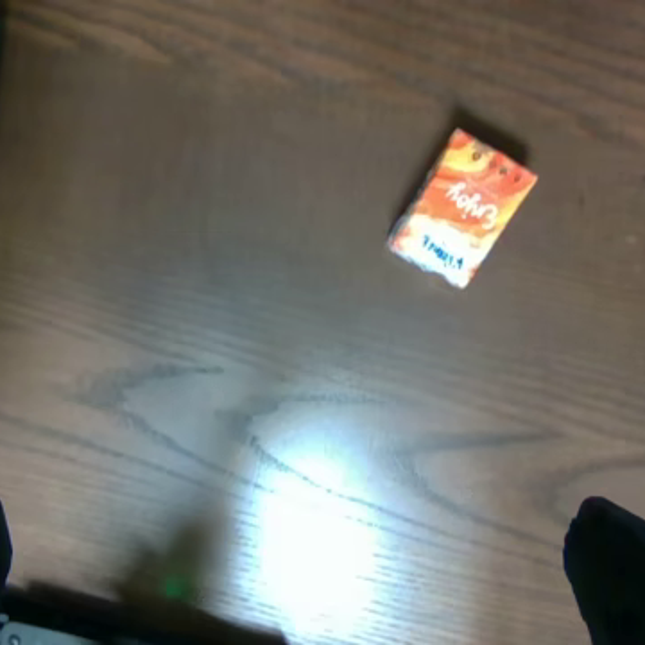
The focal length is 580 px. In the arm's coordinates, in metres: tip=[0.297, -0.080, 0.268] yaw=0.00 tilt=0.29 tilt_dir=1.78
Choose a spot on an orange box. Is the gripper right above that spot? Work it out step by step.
Orange box: pixel (479, 185)
Spot straight below the gripper: (312, 301)
Gap right in the picture ≈ 0.090 m
Gap up in the picture ≈ 0.070 m
Picture right, in the arm's axes = (cos(yaw), sin(yaw)) = (cos(0.00), sin(0.00)) = (1.000, 0.000)
Picture up, in the arm's axes = (-sin(yaw), cos(yaw)) = (0.000, 1.000)
Move = gap right * picture right + gap up * picture up = 0.090 * (1.000, 0.000) + 0.070 * (0.000, 1.000) = (0.090, 0.070) m
Goal = tip + move = (0.297, -0.080) + (0.090, 0.070) = (0.387, -0.010) m
Distance to move = sqrt(0.090^2 + 0.070^2) = 0.114 m
Lined up (within 0.02 m)? 0.114 >= 0.02, so no
